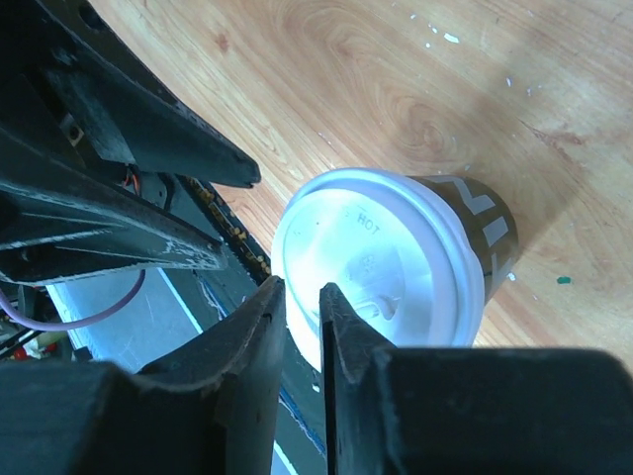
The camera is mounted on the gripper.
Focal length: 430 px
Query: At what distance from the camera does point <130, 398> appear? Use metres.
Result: 0.04
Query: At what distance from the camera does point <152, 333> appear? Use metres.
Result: 0.55
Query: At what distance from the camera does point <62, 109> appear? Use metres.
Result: 0.17
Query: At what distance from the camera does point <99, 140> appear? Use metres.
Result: 0.18
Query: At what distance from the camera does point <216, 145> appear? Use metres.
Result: 0.16
